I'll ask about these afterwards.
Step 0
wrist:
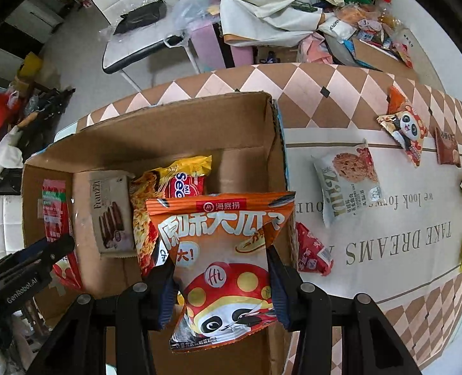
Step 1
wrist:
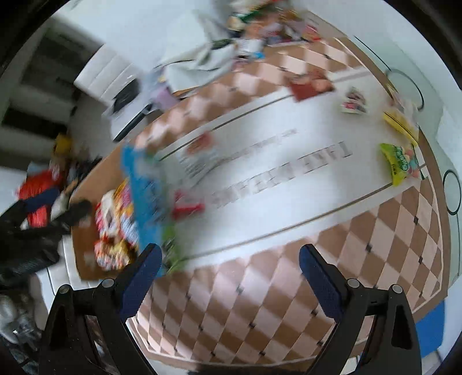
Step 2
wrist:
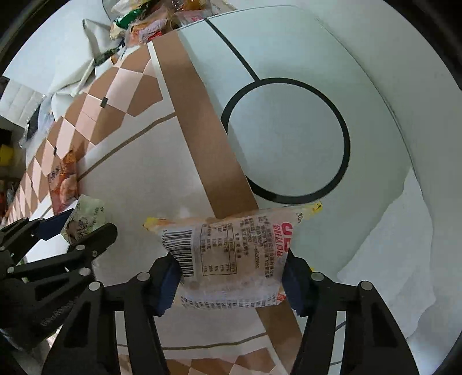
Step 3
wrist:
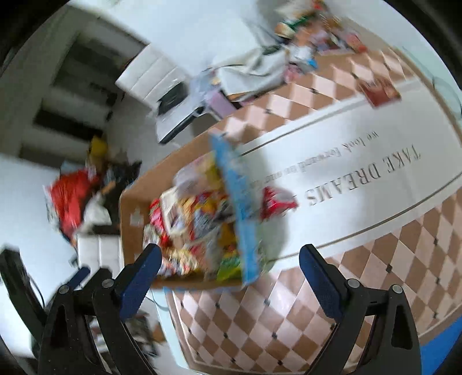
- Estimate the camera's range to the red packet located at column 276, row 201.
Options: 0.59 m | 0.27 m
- 0.27 m
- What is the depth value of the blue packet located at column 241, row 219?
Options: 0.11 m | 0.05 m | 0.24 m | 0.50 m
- 0.24 m
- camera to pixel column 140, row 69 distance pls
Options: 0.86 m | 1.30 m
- 0.86 m
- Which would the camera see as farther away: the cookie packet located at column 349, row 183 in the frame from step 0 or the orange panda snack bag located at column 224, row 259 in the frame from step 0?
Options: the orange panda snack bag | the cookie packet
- the cookie packet
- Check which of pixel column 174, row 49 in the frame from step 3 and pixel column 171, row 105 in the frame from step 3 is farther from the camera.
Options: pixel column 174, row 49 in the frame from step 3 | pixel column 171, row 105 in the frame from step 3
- pixel column 171, row 105 in the frame from step 3
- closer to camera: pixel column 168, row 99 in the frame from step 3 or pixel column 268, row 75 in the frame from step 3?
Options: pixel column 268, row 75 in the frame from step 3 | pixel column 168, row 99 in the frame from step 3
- pixel column 268, row 75 in the frame from step 3
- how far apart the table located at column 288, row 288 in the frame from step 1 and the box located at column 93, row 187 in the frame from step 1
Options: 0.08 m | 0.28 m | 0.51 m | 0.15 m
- 0.51 m
